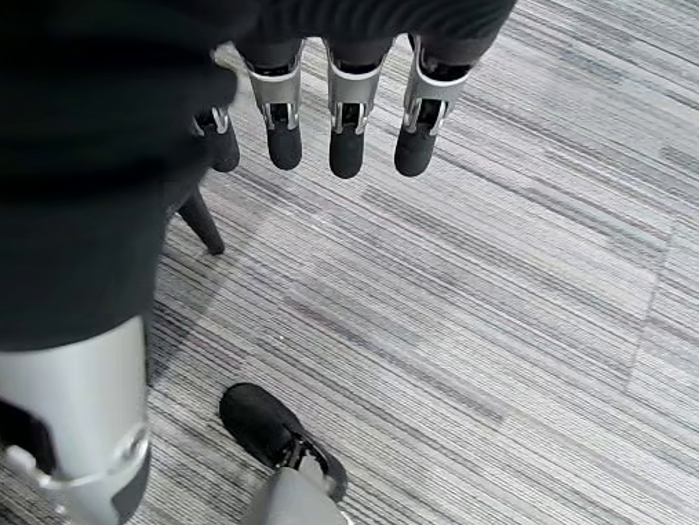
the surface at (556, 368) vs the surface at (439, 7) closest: surface at (439, 7)
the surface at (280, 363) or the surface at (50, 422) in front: surface at (50, 422)
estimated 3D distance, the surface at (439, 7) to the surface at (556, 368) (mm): 613
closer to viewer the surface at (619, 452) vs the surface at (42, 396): surface at (42, 396)
